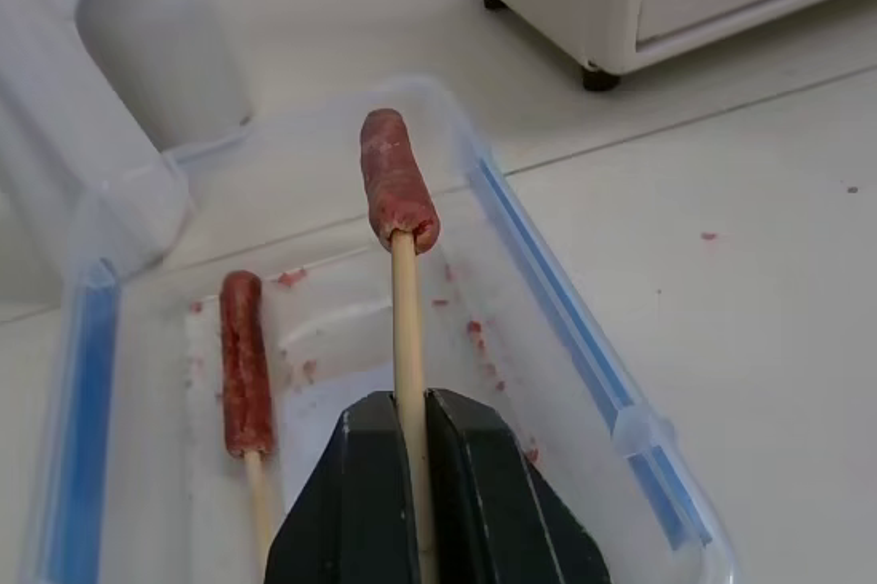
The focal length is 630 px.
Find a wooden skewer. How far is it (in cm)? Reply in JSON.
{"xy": [409, 332], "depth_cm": 10.4}
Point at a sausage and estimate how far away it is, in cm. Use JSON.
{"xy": [400, 181], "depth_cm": 13.2}
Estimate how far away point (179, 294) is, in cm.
28.7
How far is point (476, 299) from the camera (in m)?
0.238
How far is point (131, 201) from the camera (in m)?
0.267
